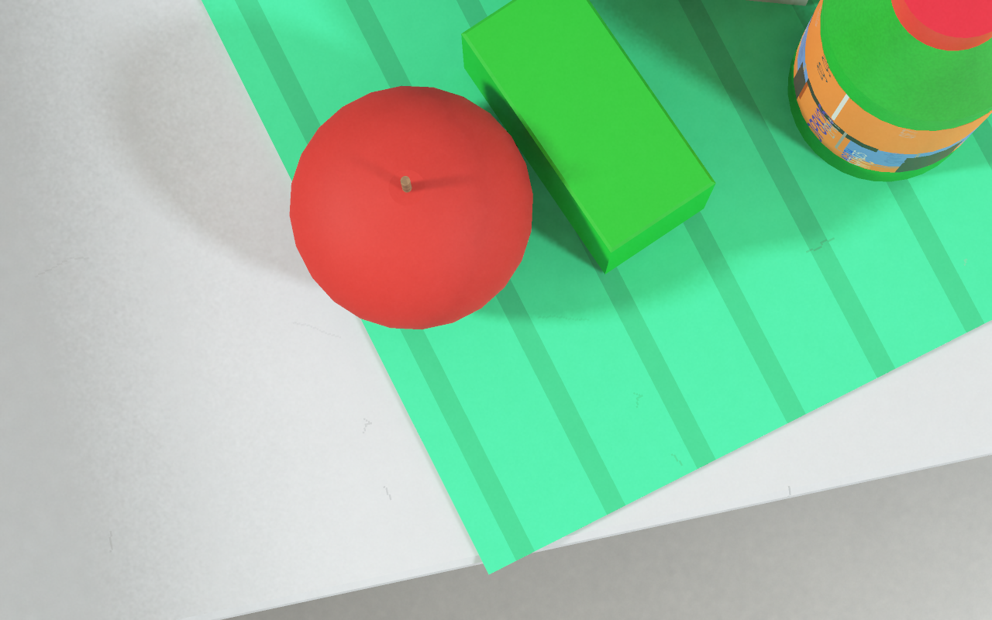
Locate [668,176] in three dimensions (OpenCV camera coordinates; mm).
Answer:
(46, -36, 639)

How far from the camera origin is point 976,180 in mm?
682

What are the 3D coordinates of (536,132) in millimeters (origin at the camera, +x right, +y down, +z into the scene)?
(11, -48, 641)

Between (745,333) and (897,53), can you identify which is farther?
(745,333)

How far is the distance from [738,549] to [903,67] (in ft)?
2.540

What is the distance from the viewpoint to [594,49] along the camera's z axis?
64.4 cm

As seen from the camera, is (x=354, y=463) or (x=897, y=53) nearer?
(x=897, y=53)

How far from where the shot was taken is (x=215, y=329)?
2.229 ft

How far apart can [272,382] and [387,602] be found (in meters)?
0.671

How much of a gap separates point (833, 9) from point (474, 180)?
0.337ft

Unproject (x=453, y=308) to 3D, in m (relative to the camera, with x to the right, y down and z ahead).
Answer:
(-0.011, 0.000, 0.637)

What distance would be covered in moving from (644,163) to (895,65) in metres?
0.081

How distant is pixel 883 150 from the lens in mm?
640

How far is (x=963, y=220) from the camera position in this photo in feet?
2.232

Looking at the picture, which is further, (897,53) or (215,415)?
(215,415)

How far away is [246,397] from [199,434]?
0.66 inches

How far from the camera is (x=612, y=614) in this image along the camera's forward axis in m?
1.331

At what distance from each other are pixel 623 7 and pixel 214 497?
18.3 centimetres

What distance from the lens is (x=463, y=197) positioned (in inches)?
24.50

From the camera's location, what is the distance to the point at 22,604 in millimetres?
670

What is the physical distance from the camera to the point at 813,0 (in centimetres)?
68.9
